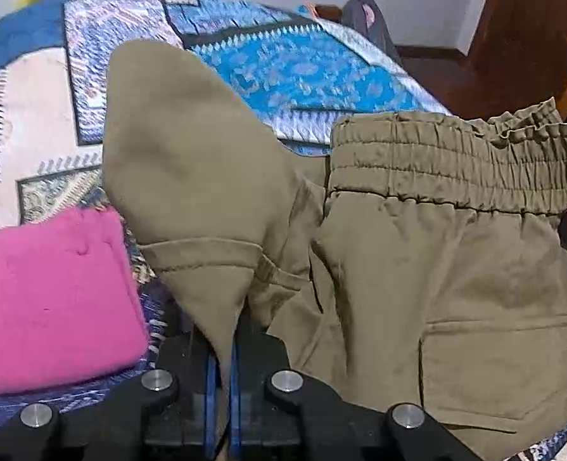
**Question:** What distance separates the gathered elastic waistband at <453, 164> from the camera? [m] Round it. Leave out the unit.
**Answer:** 0.19

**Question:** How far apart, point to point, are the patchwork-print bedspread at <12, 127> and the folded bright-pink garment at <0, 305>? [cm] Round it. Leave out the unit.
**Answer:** 25

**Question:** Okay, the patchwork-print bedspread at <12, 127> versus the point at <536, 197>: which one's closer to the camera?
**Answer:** point at <536, 197>

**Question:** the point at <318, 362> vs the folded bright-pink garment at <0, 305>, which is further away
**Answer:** folded bright-pink garment at <0, 305>

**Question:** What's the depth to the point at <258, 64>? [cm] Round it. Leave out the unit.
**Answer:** 48

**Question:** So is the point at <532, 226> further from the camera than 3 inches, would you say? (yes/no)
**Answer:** Yes

